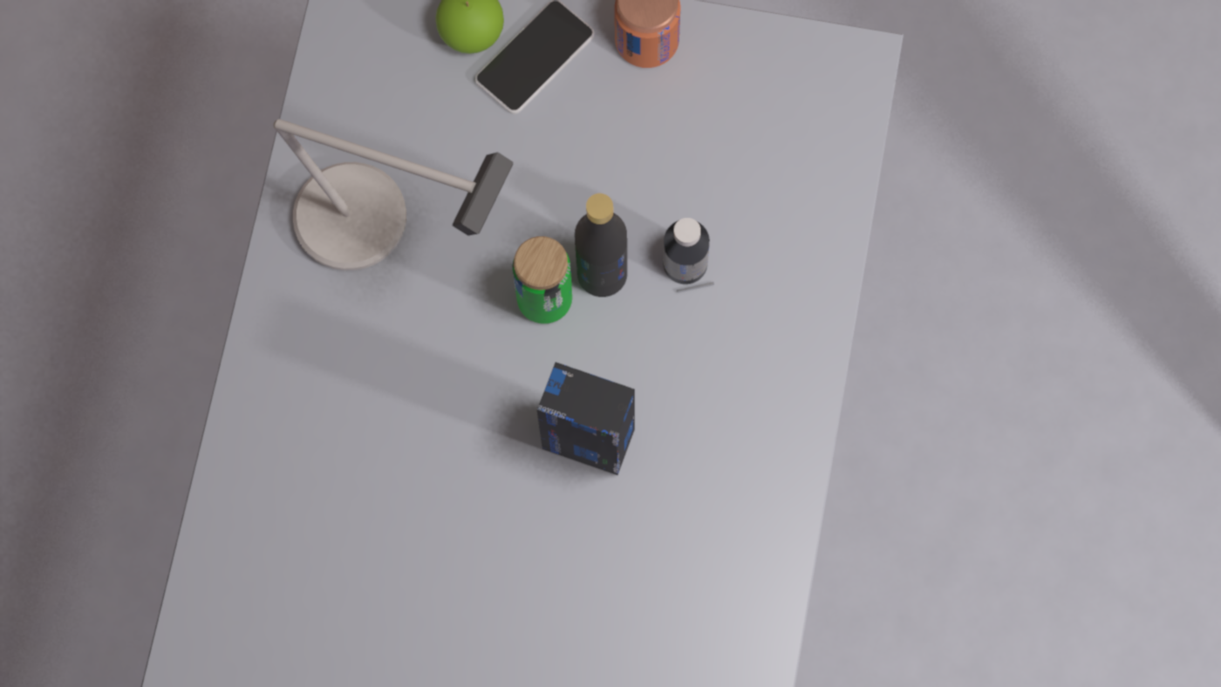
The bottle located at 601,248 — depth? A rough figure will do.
Approx. 280 centimetres.

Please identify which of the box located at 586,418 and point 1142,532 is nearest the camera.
The box located at 586,418.

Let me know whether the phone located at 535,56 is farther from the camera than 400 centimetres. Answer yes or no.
No.

